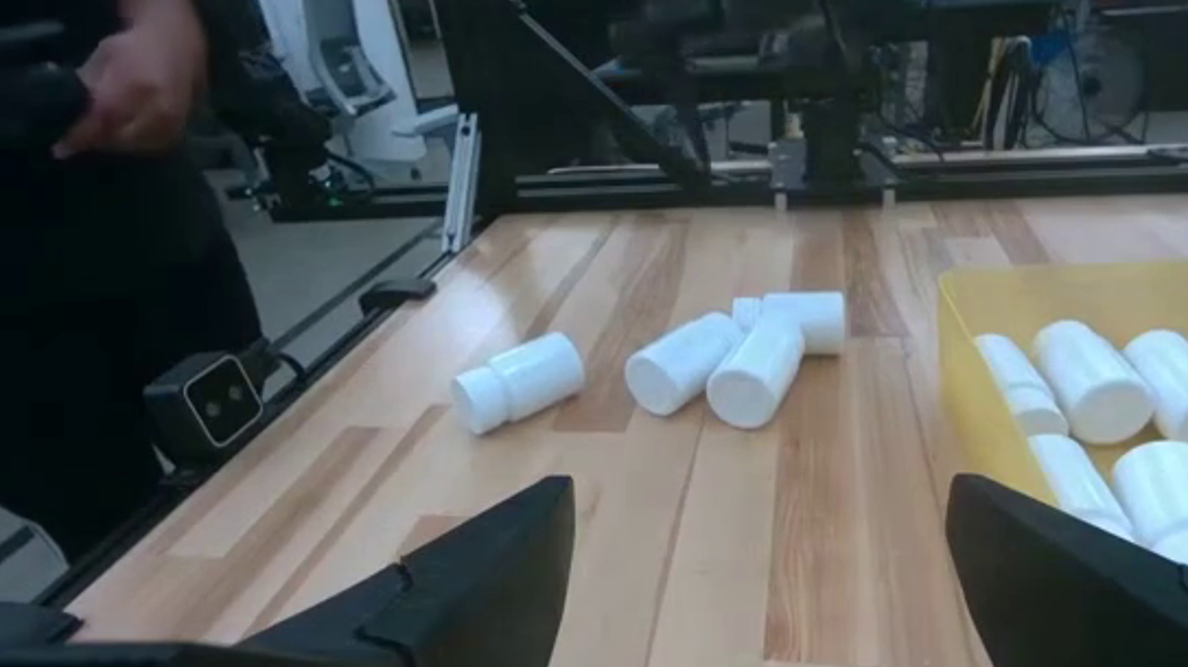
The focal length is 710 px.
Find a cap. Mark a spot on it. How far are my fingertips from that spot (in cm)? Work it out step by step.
Where the fingertips would meet: pixel (765, 500), depth ~ 10.9 cm
Cap: pixel (482, 396), depth ~ 39.5 cm
Ahead = object depth - fingertip depth = 39.5 - 10.9 = 28.6 cm
Right of the fingertips ~ -13.0 cm
Down from the fingertips ~ -0.9 cm
Total distance = sqrt(ahead**2 + right**2 + down**2) = sqrt(28.6**2 + (-13.0)**2 + (-0.9)**2) = 31.4 cm
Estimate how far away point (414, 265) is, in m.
0.656
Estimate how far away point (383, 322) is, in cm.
55.5
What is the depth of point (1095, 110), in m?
2.518
